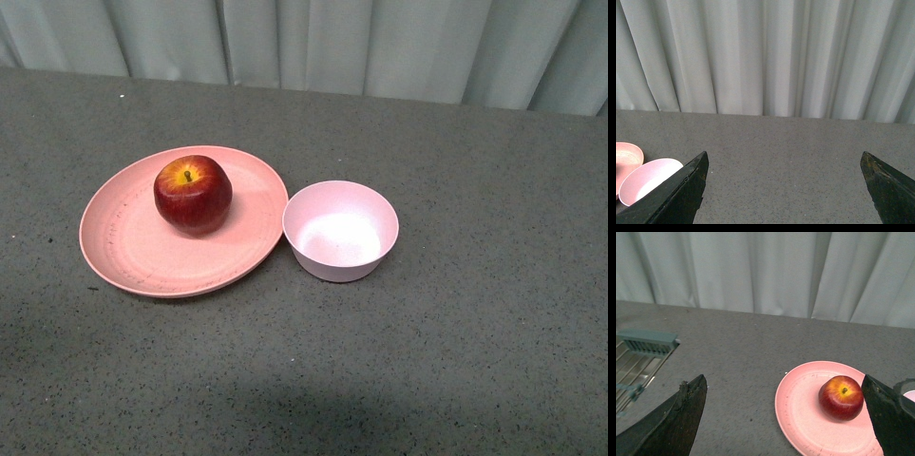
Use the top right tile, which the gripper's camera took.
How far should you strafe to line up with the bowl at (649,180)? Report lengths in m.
For the bowl at (649,180): 0.276 metres to the left.
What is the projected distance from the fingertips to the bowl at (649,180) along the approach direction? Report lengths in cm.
It's 21.5 centimetres.
